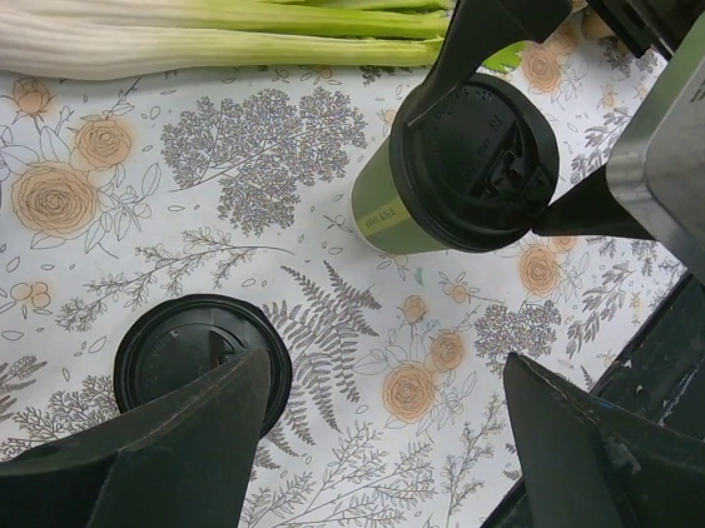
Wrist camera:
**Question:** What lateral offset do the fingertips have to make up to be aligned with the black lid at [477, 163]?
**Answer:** Right by 40 mm.

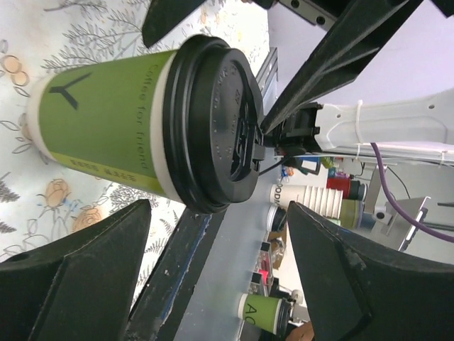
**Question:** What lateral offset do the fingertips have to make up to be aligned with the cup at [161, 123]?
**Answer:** Left by 23 mm.

